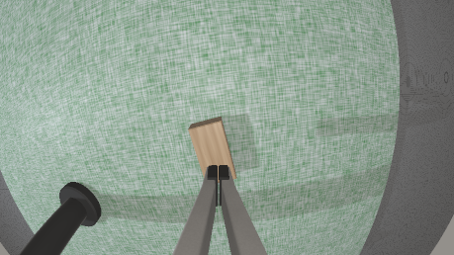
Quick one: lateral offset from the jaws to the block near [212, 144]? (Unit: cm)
0.7 centimetres to the left.
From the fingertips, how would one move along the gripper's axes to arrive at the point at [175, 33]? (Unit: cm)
5.1 centimetres to the left, 13.2 centimetres up, 11.1 centimetres forward.
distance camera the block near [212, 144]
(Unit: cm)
Approx. 22.2 centimetres.
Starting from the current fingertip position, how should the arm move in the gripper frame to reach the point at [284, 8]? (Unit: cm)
8.4 centimetres to the right, 17.0 centimetres up, 11.2 centimetres forward.
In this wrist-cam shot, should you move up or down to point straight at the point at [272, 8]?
Up.
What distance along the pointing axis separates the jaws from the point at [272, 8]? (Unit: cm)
Approx. 11.2 centimetres.
